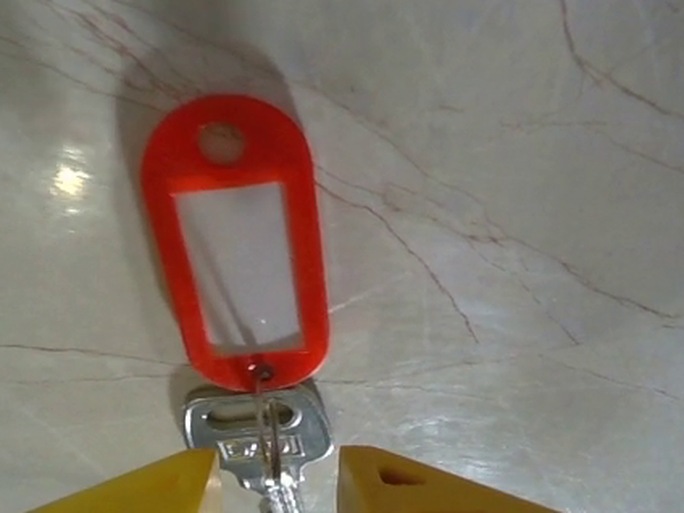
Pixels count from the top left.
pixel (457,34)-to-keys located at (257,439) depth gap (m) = 0.035
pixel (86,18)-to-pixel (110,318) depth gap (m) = 0.026
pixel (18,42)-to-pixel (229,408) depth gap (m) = 0.038
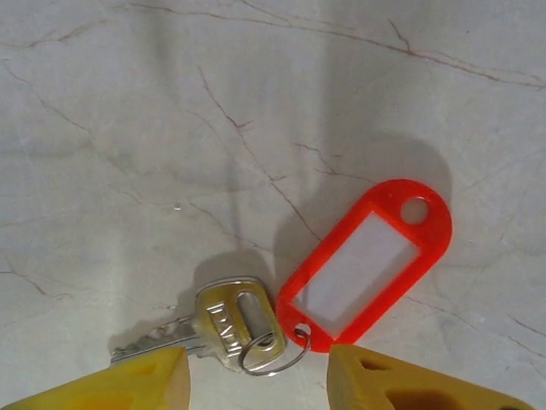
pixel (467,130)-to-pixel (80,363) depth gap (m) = 0.031
